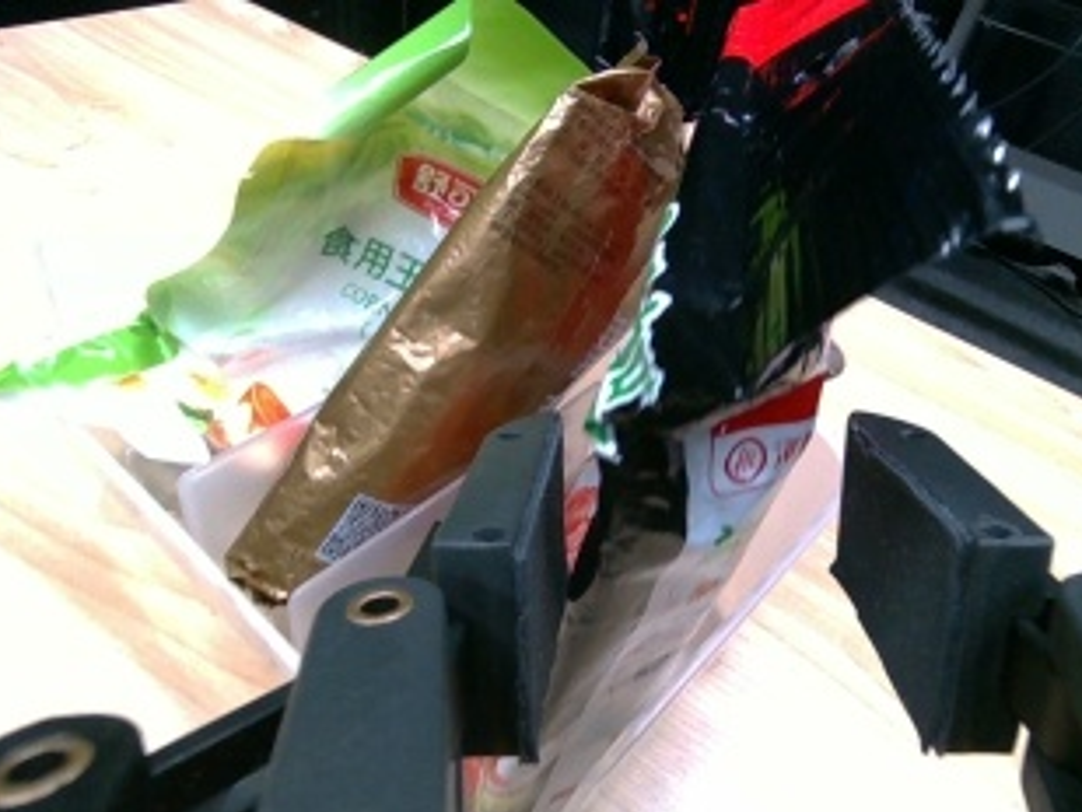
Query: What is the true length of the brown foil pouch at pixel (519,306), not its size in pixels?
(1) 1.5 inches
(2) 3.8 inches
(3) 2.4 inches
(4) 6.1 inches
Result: (4)
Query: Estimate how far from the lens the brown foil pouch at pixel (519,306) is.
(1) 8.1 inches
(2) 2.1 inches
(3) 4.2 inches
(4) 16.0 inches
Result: (1)
